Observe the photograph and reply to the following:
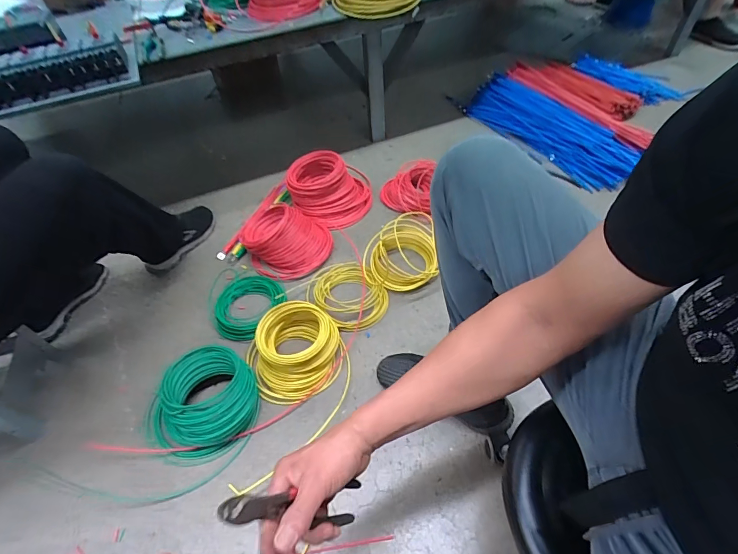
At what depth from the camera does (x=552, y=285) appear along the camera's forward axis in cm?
39.4

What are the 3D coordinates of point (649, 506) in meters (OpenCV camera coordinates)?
(0.255, 0.208, 0.356)

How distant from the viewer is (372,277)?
3.401ft

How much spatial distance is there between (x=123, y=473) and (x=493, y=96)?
5.428ft

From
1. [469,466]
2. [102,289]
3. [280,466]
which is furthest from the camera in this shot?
[102,289]

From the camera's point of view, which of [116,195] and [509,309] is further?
[116,195]

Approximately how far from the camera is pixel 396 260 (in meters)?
1.11

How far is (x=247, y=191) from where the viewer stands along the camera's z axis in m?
1.32

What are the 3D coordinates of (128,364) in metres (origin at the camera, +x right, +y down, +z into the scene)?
(-0.571, 0.208, 0.934)

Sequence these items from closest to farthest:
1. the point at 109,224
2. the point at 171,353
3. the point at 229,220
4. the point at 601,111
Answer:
the point at 109,224 < the point at 171,353 < the point at 229,220 < the point at 601,111

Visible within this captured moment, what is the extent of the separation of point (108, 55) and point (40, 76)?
0.490ft

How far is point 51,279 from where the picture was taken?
2.774 ft

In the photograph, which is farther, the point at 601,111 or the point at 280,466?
the point at 601,111

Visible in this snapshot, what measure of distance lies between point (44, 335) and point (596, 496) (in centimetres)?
118.8

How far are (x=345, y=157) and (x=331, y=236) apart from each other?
0.40 m

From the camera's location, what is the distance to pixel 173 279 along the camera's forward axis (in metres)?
1.09

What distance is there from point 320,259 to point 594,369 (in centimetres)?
77.0

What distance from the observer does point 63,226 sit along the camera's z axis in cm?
77.8

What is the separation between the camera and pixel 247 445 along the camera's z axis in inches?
30.74

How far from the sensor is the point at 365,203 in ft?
4.00

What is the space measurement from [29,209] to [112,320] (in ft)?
1.21

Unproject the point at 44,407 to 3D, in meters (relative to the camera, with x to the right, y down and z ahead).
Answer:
(-0.703, 0.283, 0.851)
